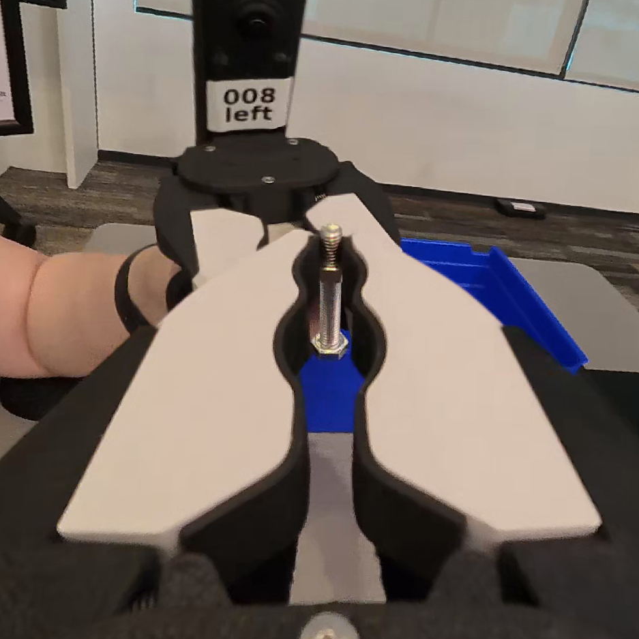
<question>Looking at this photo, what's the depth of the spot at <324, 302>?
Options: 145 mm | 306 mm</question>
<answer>145 mm</answer>
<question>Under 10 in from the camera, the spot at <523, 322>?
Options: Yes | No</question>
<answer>No</answer>
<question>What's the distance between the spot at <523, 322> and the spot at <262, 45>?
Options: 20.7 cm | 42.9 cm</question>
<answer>42.9 cm</answer>
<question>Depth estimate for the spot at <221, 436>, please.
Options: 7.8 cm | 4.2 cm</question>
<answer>7.8 cm</answer>
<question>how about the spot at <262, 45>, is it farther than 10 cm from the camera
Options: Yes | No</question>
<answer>Yes</answer>
